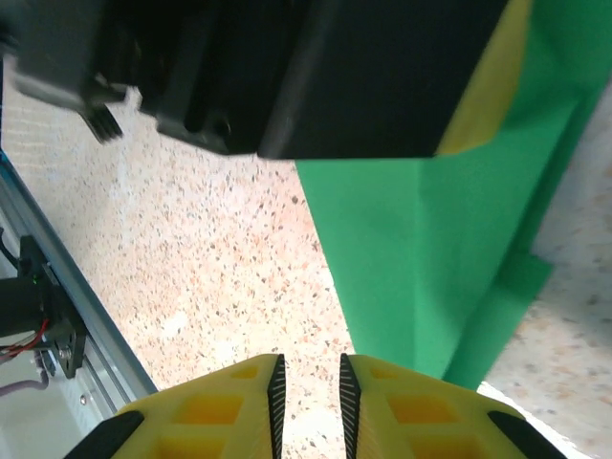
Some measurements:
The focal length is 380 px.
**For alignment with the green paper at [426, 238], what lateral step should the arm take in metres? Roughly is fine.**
right by 0.04

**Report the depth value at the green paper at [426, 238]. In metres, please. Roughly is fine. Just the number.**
0.14

